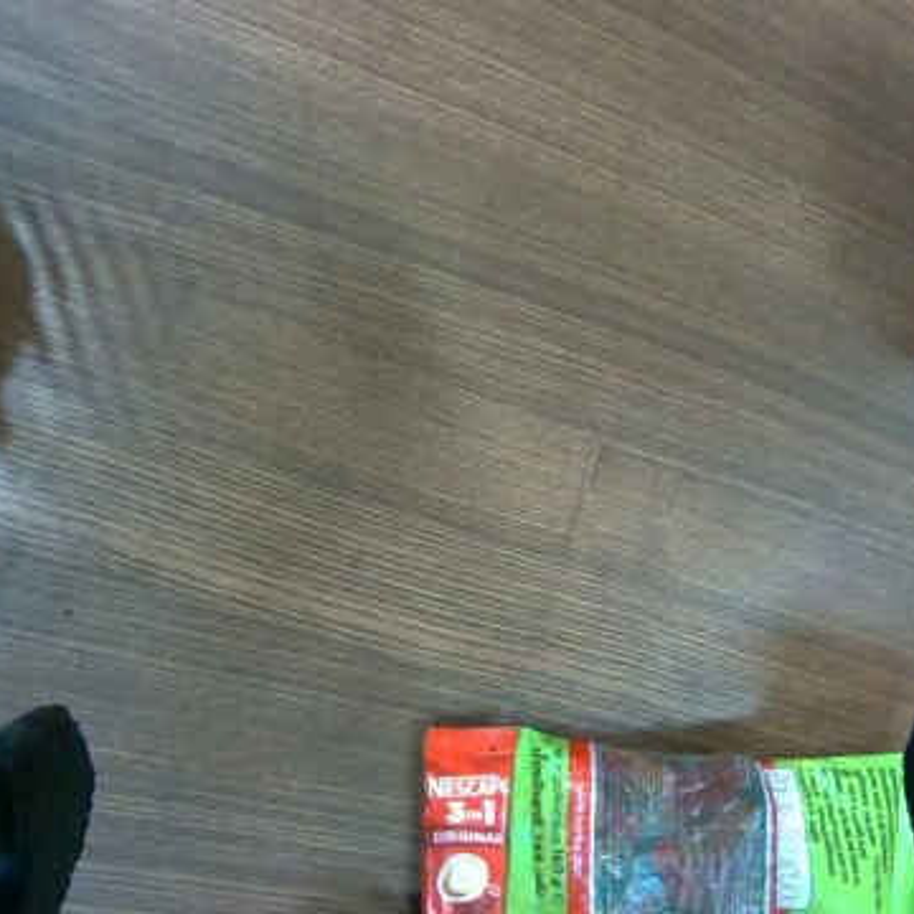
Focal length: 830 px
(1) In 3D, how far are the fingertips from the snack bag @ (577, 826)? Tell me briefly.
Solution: Close to 0.238m.
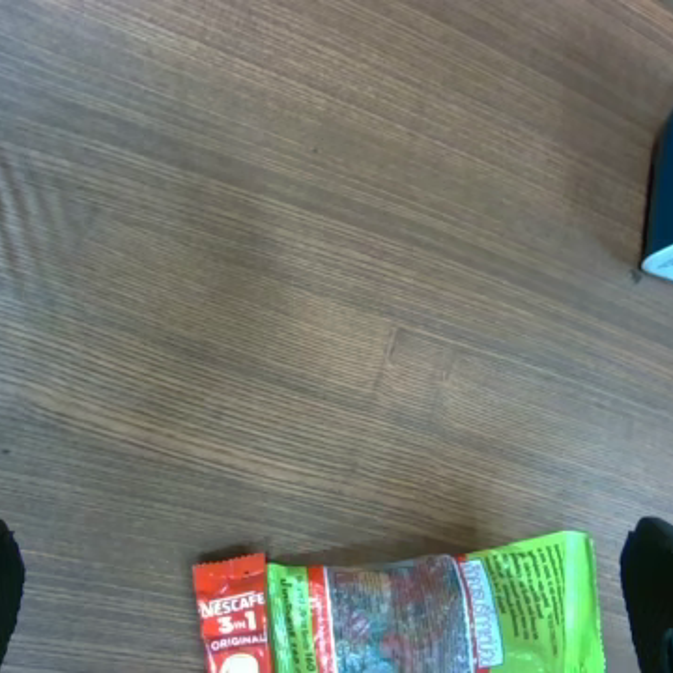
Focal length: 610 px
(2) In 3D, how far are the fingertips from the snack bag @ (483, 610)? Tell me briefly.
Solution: Close to 0.226m.
